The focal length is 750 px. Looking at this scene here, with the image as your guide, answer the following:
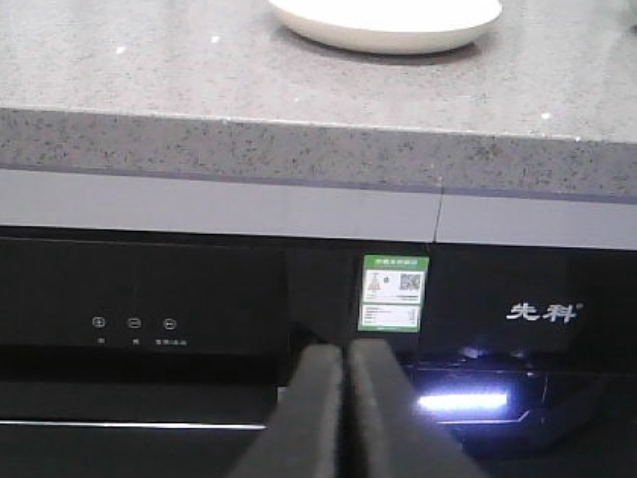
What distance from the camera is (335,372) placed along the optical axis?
0.105 meters

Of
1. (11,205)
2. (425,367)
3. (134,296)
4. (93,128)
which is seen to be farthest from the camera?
(425,367)

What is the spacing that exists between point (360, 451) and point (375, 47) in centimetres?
48.1

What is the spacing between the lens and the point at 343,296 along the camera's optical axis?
527 millimetres

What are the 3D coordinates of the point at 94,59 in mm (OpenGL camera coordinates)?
(-153, 122, -517)

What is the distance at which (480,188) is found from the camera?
47.5 cm

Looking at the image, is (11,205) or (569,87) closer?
(11,205)

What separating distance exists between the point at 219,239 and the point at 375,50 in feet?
0.600

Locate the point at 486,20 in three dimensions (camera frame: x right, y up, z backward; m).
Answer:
(0.129, 0.169, -0.574)

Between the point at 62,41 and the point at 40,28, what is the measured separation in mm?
40

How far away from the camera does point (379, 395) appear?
0.099 metres

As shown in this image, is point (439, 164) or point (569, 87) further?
point (569, 87)

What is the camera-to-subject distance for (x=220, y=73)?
511 millimetres

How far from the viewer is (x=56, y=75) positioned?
49.0 cm

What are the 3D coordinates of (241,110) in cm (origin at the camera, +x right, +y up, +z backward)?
(-4.7, 7.9, -46.0)

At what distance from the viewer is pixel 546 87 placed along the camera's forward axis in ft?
1.727

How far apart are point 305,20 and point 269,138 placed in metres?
0.143

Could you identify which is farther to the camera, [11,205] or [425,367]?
[425,367]

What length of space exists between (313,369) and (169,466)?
0.523 metres

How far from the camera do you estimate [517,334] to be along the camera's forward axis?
1.793 feet

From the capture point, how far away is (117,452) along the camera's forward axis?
584mm

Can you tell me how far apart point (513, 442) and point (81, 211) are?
1.221ft

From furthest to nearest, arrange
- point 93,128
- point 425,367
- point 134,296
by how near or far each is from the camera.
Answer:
point 425,367 > point 134,296 > point 93,128
